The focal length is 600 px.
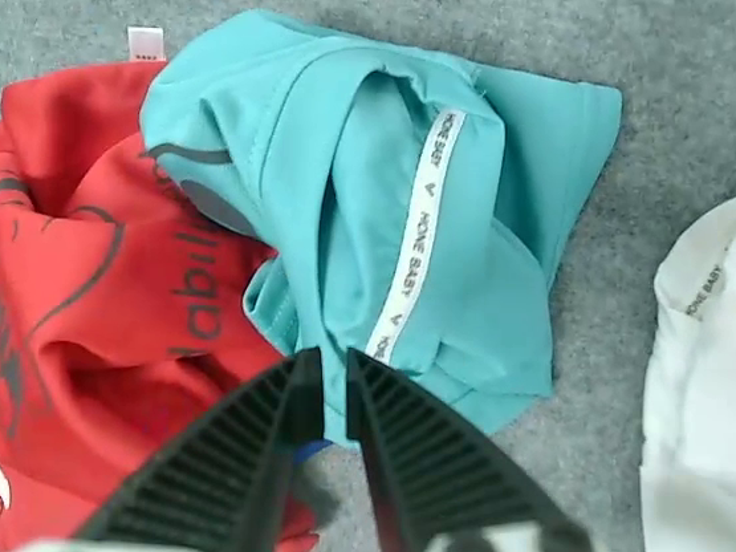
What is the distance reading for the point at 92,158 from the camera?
26.2 centimetres

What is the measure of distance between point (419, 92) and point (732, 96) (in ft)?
0.532

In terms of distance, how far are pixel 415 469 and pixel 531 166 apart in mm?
191

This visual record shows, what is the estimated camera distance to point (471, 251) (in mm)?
195

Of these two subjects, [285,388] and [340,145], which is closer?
[285,388]

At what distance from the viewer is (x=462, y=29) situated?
289 mm

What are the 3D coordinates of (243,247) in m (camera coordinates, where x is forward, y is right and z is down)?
(0.230, -0.048, -0.011)

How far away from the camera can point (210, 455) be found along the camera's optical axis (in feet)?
0.314

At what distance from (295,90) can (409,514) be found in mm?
137

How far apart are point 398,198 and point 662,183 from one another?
151 mm

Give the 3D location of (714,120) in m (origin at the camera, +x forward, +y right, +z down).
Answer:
(0.274, 0.156, -0.071)

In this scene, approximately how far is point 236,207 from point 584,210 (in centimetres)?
16.5

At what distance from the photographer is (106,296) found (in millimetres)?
189

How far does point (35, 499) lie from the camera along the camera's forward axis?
271 millimetres

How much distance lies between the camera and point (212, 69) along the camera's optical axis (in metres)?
0.213

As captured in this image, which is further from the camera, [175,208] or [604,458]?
[604,458]

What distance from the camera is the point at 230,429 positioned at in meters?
0.102

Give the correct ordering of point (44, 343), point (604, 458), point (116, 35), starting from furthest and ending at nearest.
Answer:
point (116, 35) → point (604, 458) → point (44, 343)

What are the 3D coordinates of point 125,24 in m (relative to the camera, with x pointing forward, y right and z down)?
(0.311, -0.128, -0.132)

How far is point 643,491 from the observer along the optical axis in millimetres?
272

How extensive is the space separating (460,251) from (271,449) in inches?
4.38

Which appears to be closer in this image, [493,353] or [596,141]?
[493,353]

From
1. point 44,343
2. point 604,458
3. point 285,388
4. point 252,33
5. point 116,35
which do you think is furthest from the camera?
point 116,35
